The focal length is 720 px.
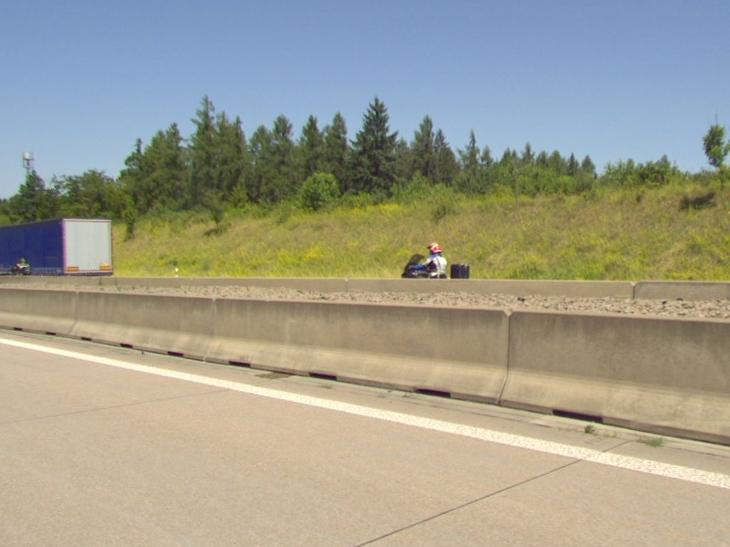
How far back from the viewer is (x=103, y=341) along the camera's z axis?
592 inches

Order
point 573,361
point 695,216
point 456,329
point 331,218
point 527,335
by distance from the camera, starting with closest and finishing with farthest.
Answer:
1. point 573,361
2. point 527,335
3. point 456,329
4. point 695,216
5. point 331,218

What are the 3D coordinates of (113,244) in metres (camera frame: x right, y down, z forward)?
(-13.20, -1.51, 40.24)

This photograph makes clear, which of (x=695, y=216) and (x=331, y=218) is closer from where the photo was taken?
(x=695, y=216)

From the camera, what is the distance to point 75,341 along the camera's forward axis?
1619cm

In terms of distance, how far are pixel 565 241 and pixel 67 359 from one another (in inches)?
1114

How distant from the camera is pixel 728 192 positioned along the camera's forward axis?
3304 cm

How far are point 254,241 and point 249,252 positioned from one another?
2.17 meters

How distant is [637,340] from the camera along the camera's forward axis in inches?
255

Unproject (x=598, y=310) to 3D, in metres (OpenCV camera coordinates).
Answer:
(2.80, 0.43, 8.33)

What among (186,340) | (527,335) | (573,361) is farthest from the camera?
(186,340)

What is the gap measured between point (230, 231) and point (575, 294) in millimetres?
60157

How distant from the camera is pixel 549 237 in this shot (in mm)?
37183

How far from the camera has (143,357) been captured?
42.9 feet

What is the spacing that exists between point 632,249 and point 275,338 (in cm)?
2609

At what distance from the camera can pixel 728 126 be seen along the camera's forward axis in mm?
31429

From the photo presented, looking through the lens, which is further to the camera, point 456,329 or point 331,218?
point 331,218

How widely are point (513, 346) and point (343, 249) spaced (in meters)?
41.8

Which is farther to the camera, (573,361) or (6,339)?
(6,339)

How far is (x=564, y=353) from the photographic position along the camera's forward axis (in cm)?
710

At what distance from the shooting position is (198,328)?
1246cm

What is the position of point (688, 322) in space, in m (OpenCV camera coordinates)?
(2.87, 0.42, 6.09)

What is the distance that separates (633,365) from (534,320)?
3.97ft
